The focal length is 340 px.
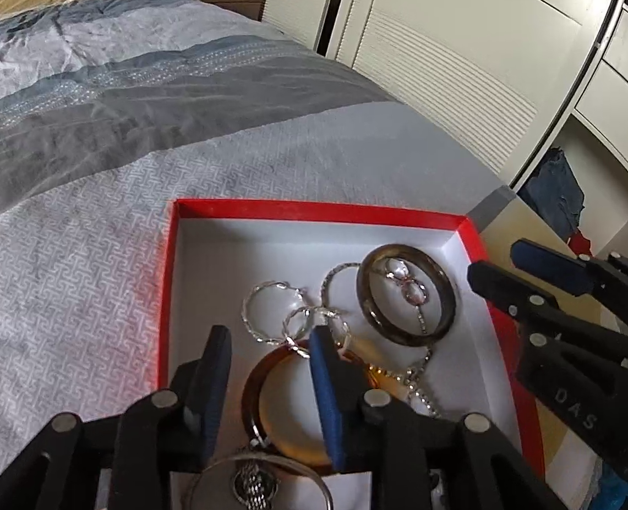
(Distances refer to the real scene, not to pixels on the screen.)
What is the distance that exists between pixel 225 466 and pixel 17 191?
24.1cm

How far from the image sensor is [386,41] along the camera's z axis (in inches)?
39.81

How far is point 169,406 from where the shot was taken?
7.2 cm

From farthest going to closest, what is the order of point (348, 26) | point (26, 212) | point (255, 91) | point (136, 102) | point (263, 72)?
point (348, 26), point (263, 72), point (255, 91), point (136, 102), point (26, 212)

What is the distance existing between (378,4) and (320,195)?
3.655 ft

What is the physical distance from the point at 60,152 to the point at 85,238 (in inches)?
4.19

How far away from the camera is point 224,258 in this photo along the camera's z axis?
19.9 centimetres

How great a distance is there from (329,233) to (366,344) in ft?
0.25

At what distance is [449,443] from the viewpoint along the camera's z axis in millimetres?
69

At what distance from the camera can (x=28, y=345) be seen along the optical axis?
0.13m

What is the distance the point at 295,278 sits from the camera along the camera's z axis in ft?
0.69

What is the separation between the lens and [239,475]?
0.438ft

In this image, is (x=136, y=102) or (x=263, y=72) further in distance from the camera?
(x=263, y=72)

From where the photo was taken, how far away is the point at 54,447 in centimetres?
5.0

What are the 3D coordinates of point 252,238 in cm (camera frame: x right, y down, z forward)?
(-3.8, -1.0, 21.0)

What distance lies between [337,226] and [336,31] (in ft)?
4.18

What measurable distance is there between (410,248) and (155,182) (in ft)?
0.62

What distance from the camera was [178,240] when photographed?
0.17 meters

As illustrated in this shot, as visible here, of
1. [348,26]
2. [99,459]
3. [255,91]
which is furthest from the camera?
[348,26]

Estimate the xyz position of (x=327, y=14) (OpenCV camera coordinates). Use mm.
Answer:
(85, -966, 1118)

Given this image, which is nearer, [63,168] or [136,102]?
[63,168]

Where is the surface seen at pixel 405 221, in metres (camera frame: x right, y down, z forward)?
(0.063, -0.023, 0.226)

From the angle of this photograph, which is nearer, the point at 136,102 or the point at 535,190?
the point at 136,102
